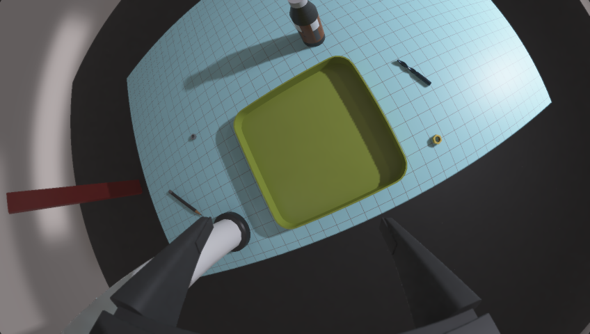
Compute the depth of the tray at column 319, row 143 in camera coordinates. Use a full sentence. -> The tray at column 319, row 143 is at a depth of 15.0 inches.
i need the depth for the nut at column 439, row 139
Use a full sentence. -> The depth of the nut at column 439, row 139 is 12.5 inches.
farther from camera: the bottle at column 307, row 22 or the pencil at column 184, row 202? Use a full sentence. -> Depth comparison of the bottle at column 307, row 22 and the pencil at column 184, row 202: the farther is the pencil.
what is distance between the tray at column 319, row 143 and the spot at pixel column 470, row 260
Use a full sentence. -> The direct distance between the tray at column 319, row 143 and the spot at pixel column 470, row 260 works out to 55.2 inches.
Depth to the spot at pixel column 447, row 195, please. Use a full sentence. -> The spot at pixel column 447, row 195 sits 39.4 inches from the camera.
